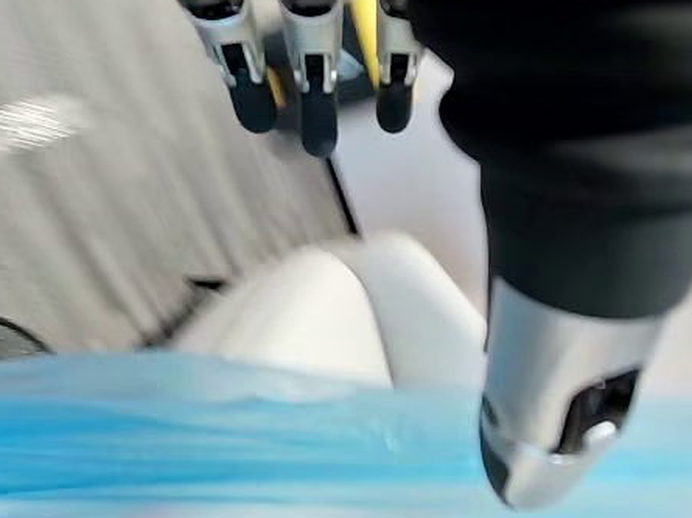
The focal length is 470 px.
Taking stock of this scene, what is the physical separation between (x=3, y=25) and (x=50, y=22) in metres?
0.085

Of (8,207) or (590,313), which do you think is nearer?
(590,313)

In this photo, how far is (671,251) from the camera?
0.172ft

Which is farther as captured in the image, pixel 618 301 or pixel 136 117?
pixel 136 117

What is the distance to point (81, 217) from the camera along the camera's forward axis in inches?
33.82

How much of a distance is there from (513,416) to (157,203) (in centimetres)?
102.7

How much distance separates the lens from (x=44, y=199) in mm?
808

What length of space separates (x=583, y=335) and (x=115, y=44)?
1114 millimetres

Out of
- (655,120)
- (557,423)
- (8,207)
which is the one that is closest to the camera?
(655,120)

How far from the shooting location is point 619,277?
56 mm

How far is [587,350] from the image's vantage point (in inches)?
2.49

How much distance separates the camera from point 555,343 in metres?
0.065

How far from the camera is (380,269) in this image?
34.69 inches

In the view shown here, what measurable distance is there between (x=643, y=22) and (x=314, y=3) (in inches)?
4.47

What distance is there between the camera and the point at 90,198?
0.878 metres

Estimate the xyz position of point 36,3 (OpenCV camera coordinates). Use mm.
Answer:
(-542, -448, 826)

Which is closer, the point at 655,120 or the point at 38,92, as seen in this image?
the point at 655,120

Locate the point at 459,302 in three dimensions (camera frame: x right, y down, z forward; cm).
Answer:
(21.5, 8.0, 88.3)

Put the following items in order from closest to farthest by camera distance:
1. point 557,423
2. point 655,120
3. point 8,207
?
point 655,120, point 557,423, point 8,207

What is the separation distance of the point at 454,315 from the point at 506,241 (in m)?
0.831

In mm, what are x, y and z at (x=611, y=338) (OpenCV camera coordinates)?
(35, 10, 61)

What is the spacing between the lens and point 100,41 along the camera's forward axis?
36.42 inches

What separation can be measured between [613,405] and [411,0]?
0.065 metres
